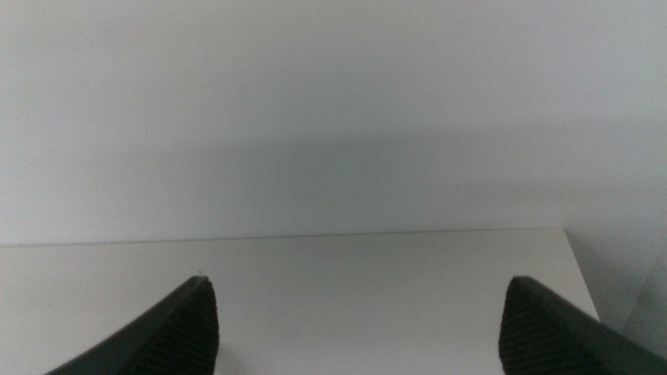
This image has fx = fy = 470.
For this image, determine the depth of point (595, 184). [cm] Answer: It's 62.2 cm away.
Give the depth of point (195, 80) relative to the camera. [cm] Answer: Roughly 56.9 cm from the viewpoint.
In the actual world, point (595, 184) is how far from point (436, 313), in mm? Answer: My estimate is 273 mm.
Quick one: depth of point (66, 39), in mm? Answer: 547 mm.
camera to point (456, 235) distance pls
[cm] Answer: 68.2 cm.
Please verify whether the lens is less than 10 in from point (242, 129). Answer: no
